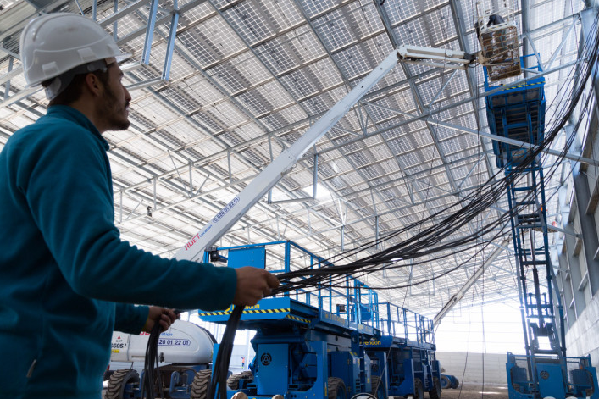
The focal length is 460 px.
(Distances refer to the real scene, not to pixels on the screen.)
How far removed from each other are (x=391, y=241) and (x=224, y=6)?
20594 mm

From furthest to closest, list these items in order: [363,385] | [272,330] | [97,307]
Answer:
[363,385]
[272,330]
[97,307]

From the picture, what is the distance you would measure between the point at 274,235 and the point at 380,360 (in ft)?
42.4

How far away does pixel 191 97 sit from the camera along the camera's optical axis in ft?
45.1

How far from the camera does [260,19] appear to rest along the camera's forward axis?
11.5m

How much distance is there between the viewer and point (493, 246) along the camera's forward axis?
2395 centimetres

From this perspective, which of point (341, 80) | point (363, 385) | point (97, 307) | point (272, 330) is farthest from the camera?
point (341, 80)

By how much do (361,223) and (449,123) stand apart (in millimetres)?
10431

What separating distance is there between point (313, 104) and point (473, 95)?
548 centimetres

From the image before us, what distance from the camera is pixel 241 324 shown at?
27.4 feet

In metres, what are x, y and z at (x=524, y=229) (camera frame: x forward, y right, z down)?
(13.68, 6.66, 0.87)

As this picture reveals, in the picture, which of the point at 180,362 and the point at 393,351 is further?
the point at 393,351

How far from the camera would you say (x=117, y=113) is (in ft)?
5.64

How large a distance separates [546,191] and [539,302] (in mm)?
14980

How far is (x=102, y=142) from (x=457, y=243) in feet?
12.2

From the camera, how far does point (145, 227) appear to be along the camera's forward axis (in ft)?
75.3

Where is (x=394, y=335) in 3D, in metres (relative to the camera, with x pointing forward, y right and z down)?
(14.02, 2.88, 4.14)

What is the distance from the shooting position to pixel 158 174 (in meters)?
17.7

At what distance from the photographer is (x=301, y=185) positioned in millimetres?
20186

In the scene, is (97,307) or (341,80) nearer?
(97,307)

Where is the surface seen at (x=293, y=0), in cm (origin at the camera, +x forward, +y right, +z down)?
(1107, -15, -483)

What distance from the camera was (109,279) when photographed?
1147 millimetres

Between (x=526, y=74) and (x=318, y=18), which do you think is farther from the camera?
(x=526, y=74)
